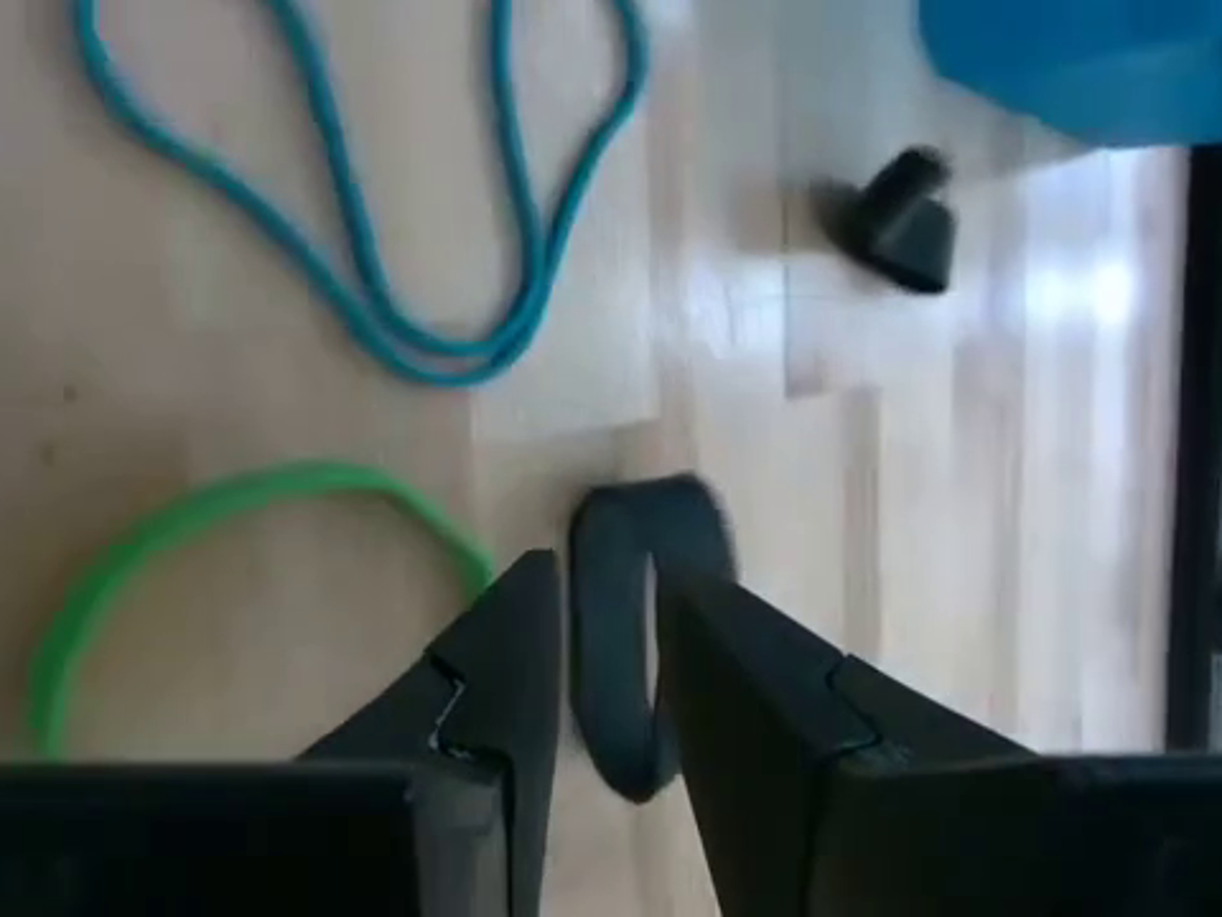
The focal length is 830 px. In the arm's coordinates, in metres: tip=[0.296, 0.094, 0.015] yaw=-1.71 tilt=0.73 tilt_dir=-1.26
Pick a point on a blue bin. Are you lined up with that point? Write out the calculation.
Blue bin: at (1139, 72)
Where the gripper would land, going straight down: (488, 556)
Gap right in the picture ≈ 0.175 m
Gap up in the picture ≈ 0.108 m
Picture right, in the arm's axes = (cos(yaw), sin(yaw)) = (cos(-1.71), sin(-1.71)) = (-0.139, -0.990)
Picture up, in the arm's axes = (-sin(yaw), cos(yaw)) = (0.990, -0.139)
Move = gap right × picture right + gap up × picture up = 0.175 × (-0.139, -0.990) + 0.108 × (0.990, -0.139) = (0.083, -0.188) m
Goal = tip + move = (0.296, 0.094) + (0.083, -0.188) = (0.379, -0.094) m
Distance to move = √(0.083² + (-0.188)²) = 0.206 m
Lined up (within 0.02 m)? 0.206 ≥ 0.02, so no
